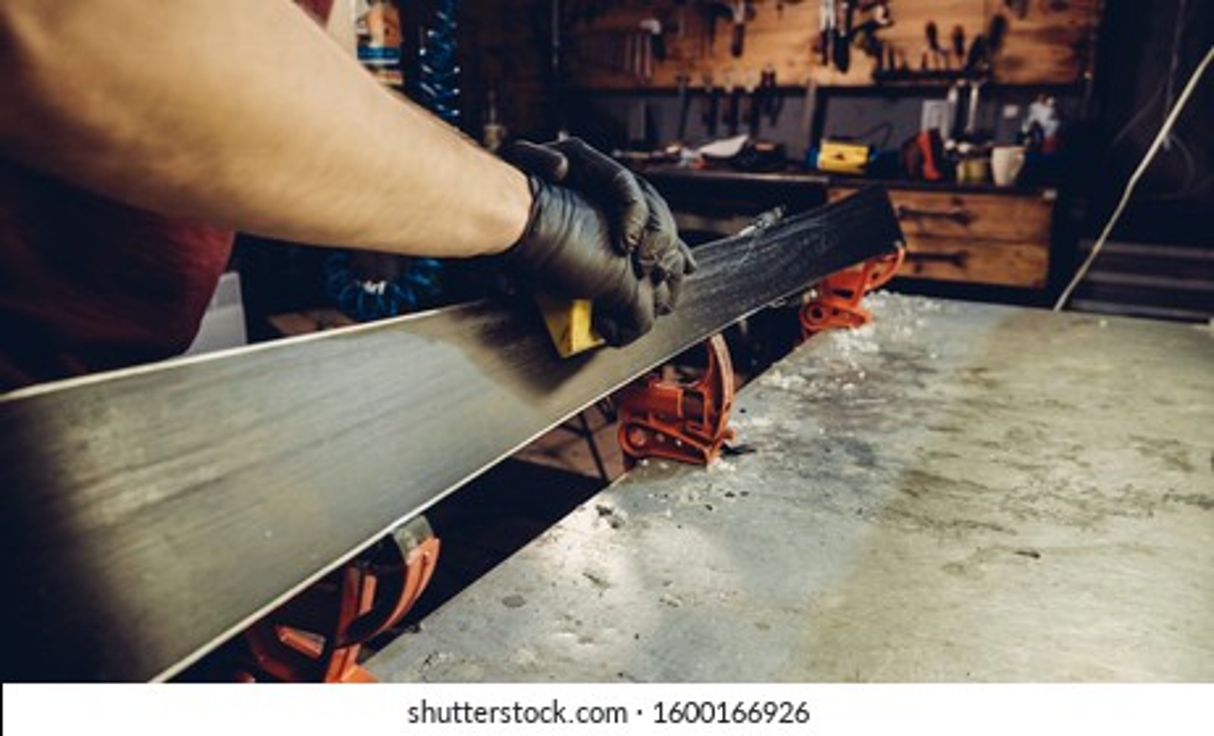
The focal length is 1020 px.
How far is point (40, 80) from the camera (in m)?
0.51
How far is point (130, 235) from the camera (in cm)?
65.2
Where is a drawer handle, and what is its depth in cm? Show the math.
Pixel: (936, 214)
Edge pixels: (894, 211), (973, 216)
Apparent span = sqrt((973 - 894)**2 + (216 - 211)**2) = 79 px
Actual span ~ 16.5 cm
Distance = focal length * actual span / apparent span = 1020 * 16.5 / 79 = 213.0 cm
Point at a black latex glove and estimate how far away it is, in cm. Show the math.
Pixel: (621, 206)
Edge pixels: (513, 143), (684, 274)
Apparent span = sqrt((684 - 513)**2 + (274 - 143)**2) = 215 px
Actual span ~ 16.2 cm
Distance = focal length * actual span / apparent span = 1020 * 16.2 / 215 = 76.9 cm
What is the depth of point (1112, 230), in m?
2.19
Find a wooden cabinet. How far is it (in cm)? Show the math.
Pixel: (976, 235)
Edge pixels: (831, 198), (1049, 245)
Apparent span = sqrt((1049 - 831)**2 + (245 - 198)**2) = 223 px
Actual span ~ 46.5 cm
Distance = focal length * actual span / apparent span = 1020 * 46.5 / 223 = 212.7 cm
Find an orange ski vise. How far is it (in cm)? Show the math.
Pixel: (342, 613)
Edge pixels: (250, 682), (437, 540)
Apparent span = sqrt((437 - 250)**2 + (682 - 540)**2) = 235 px
Actual span ~ 16.3 cm
Distance = focal length * actual span / apparent span = 1020 * 16.3 / 235 = 70.7 cm
